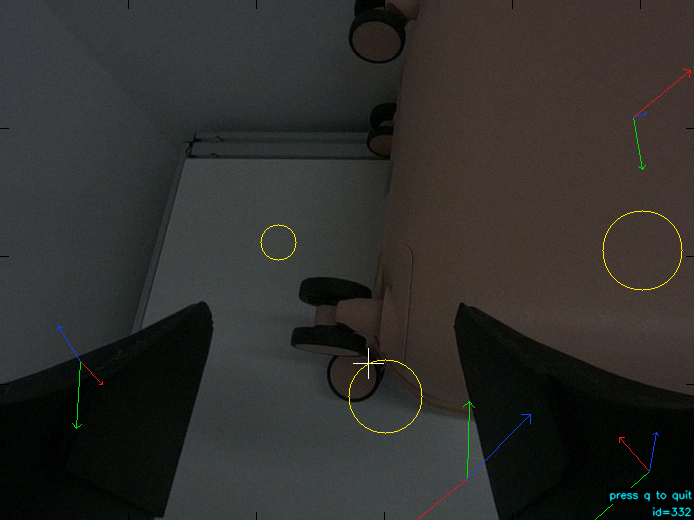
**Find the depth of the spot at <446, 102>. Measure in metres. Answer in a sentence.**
It's roughly 0.305 m from the lens.

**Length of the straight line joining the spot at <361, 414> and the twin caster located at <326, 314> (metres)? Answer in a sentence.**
I get 0.196 m.

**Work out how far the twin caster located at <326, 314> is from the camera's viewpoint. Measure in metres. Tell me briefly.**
Around 0.312 m.

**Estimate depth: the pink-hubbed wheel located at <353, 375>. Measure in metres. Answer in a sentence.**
Its depth is about 0.428 m.

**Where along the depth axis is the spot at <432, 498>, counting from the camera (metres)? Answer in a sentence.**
I'd estimate 0.421 m.

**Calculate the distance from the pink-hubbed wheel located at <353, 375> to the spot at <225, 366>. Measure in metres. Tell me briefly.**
Approximately 0.165 m.

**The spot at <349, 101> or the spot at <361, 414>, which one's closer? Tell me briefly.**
The spot at <361, 414>, I think.

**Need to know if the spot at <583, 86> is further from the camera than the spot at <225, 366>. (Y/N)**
N.

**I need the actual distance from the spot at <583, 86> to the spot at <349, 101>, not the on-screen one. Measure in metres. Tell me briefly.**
Estimated: 0.326 m.

